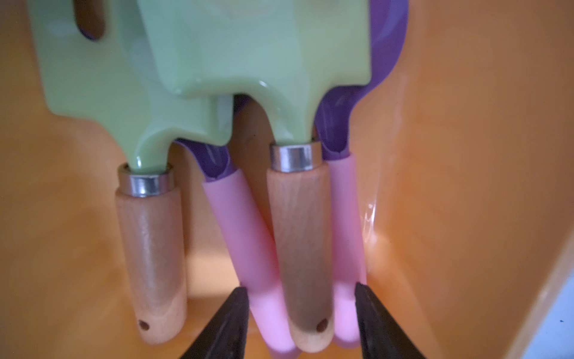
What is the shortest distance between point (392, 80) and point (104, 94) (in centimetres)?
10.8

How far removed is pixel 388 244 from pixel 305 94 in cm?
9.3

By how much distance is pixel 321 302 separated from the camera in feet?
0.265

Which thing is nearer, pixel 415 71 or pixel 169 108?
pixel 169 108

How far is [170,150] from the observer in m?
0.088

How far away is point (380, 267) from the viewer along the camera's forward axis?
0.389 ft

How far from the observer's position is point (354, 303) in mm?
99

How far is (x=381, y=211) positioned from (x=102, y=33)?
13.3 centimetres

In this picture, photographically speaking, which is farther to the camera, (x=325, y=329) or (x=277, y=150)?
(x=325, y=329)

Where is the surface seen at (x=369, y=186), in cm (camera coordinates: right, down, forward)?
(3.9, 0.3, 10.6)

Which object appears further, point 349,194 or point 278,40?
point 349,194

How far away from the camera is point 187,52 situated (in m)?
0.053

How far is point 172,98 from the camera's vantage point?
65 millimetres

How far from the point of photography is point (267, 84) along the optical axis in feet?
0.191

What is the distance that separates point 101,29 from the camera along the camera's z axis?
0.064 metres

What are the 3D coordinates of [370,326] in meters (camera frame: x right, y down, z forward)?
(0.028, 0.051, 0.074)

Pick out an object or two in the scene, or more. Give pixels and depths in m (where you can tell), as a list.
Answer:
- rake [298,217]: 0.069 m
- storage box [465,161]

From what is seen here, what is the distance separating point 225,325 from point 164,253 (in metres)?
0.039
